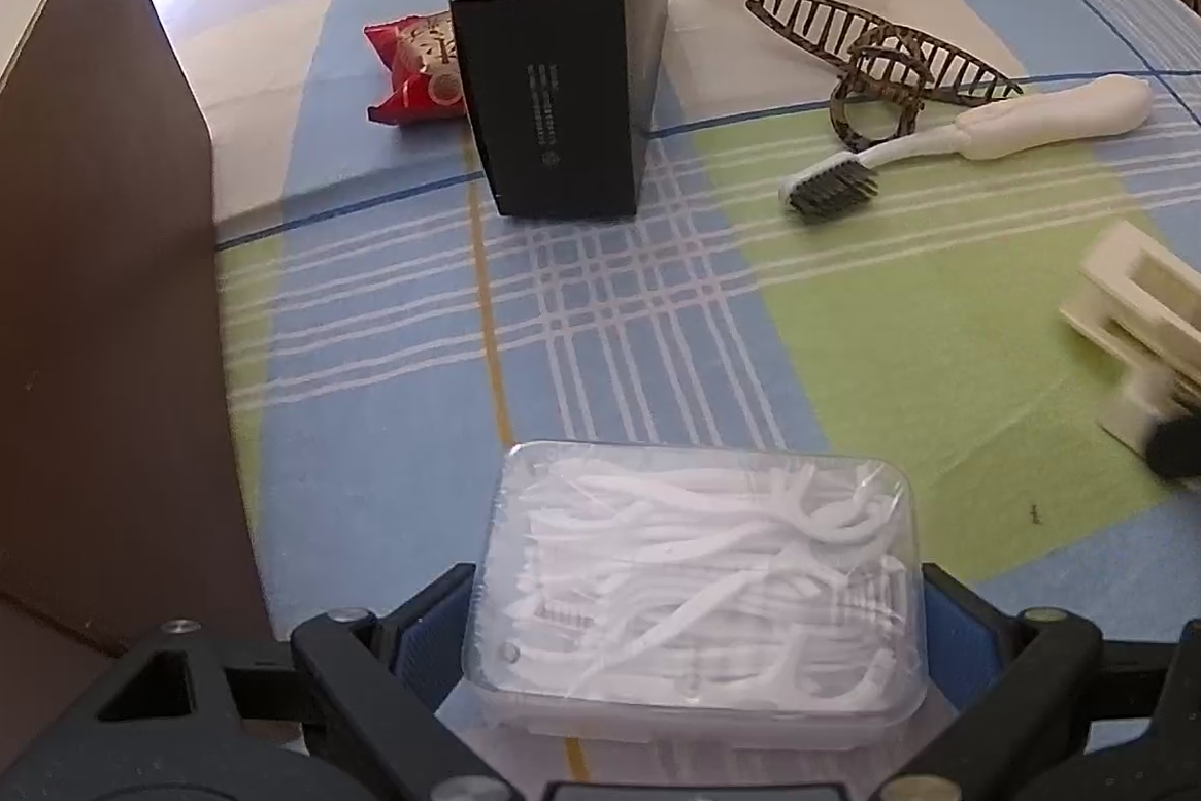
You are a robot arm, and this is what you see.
how big is the floss-pick box at 701,588 lengthwise
Answer in centimetres. Number only.
8.1
